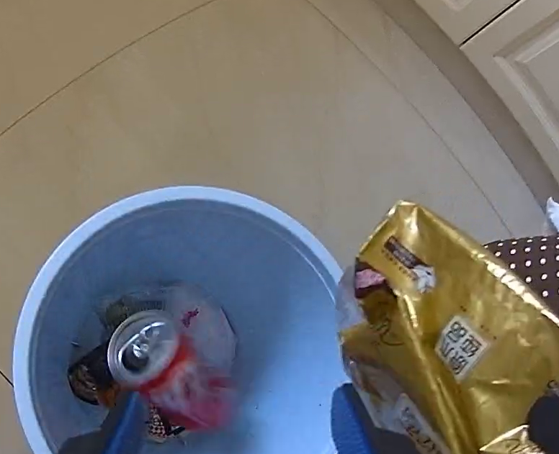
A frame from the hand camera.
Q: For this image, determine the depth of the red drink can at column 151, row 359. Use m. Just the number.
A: 0.393
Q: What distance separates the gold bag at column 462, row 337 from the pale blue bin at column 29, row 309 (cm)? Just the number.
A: 23.5
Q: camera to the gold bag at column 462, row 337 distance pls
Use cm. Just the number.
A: 15.6
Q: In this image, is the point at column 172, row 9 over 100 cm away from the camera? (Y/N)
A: N
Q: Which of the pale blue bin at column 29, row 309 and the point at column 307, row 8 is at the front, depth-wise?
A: pale blue bin at column 29, row 309
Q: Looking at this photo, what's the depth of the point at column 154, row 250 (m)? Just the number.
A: 0.373
